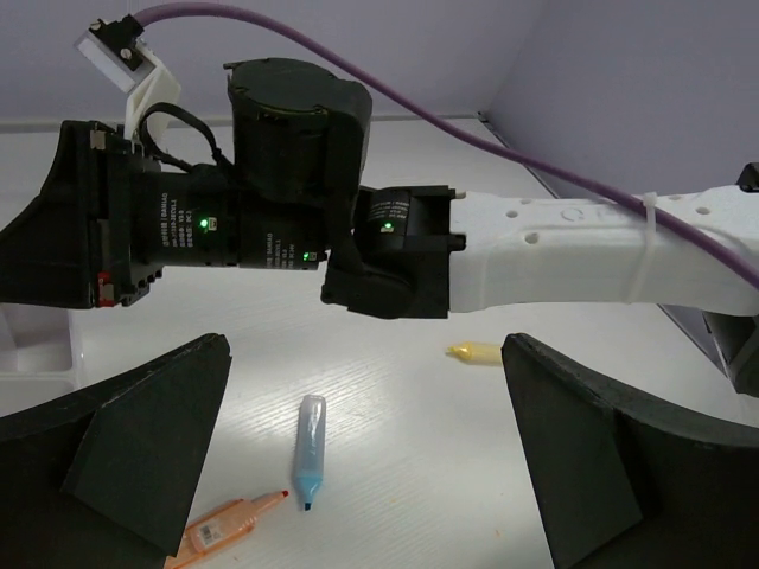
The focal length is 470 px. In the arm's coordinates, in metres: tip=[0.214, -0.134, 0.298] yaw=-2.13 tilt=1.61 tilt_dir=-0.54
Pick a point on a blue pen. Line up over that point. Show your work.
Blue pen: pixel (310, 447)
Going straight down, the gripper lands at: (256, 551)
Error right in the image ≈ 0.032 m
Error up in the image ≈ 0.083 m
Image right, in the arm's axes = (cos(yaw), sin(yaw)) = (cos(-2.13), sin(-2.13)) = (-0.531, -0.848)
Image up, in the arm's axes = (-sin(yaw), cos(yaw)) = (0.848, -0.531)
Move = error right × image right + error up × image up = 0.032 × (-0.531, -0.848) + 0.083 × (0.848, -0.531) = (0.053, -0.071) m
New position = tip + move = (0.214, -0.134) + (0.053, -0.071) = (0.267, -0.205) m
Distance to move = √(0.053² + (-0.071)²) = 0.089 m
Lined up before the move (within 0.02 m)? 0.089 ≥ 0.02, so no
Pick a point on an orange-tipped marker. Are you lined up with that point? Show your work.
Orange-tipped marker: pixel (230, 522)
Going straight down, the gripper lands at: (256, 551)
Error right in the image ≈ -0.024 m
Error up in the image ≈ 0.016 m
Image right, in the arm's axes = (cos(yaw), sin(yaw)) = (cos(-2.13), sin(-2.13)) = (-0.531, -0.848)
Image up, in the arm's axes = (-sin(yaw), cos(yaw)) = (0.848, -0.531)
Move = error right × image right + error up × image up = -0.024 × (-0.531, -0.848) + 0.016 × (0.848, -0.531) = (0.026, 0.012) m
New position = tip + move = (0.214, -0.134) + (0.026, 0.012) = (0.240, -0.122) m
Distance to move = √(0.026² + 0.012²) = 0.029 m
Lined up (within 0.02 m)? 0.029 ≥ 0.02, so no
